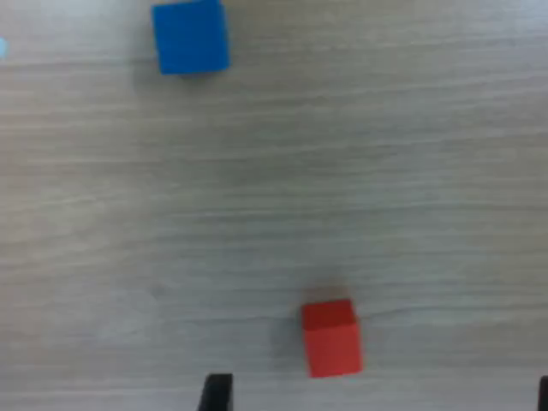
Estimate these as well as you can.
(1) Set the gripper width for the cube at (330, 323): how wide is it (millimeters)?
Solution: 25
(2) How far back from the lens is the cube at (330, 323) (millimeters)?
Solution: 240
